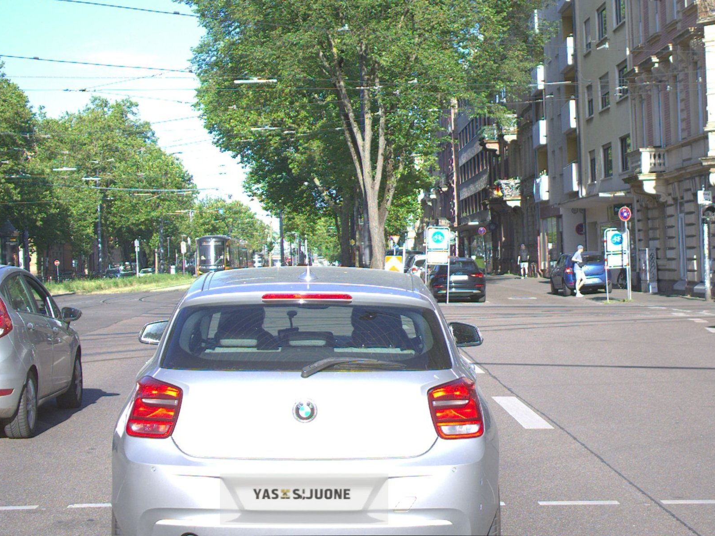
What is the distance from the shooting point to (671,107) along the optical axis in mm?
51638

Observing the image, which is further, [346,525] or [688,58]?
[688,58]

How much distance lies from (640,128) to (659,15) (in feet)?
18.1

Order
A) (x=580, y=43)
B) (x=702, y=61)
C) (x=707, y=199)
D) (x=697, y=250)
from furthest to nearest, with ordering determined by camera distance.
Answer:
(x=580, y=43)
(x=697, y=250)
(x=702, y=61)
(x=707, y=199)

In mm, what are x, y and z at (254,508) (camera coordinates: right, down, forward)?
(-414, 966, 6207)

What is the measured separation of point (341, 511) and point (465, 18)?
50.2 metres

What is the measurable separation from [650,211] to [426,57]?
11720 millimetres

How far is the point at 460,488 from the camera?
616cm

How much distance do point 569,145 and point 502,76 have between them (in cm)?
1813

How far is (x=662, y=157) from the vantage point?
4993cm

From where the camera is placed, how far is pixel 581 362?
2073cm

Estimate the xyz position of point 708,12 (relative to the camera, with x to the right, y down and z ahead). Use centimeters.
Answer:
(1032, -747, 4489)

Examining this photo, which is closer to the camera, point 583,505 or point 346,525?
point 346,525

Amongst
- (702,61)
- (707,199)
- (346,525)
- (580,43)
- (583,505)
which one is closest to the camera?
(346,525)

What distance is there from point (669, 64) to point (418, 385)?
45.5 m

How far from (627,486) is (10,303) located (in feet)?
17.1

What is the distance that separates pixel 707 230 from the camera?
46.0m

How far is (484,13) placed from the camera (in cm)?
5442

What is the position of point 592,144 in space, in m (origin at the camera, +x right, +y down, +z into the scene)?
(10.28, -5.36, 66.70)

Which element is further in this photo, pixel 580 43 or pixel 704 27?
pixel 580 43

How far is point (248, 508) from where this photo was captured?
6.11 meters

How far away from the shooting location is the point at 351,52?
58966 millimetres

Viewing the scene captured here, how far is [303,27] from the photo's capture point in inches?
2391
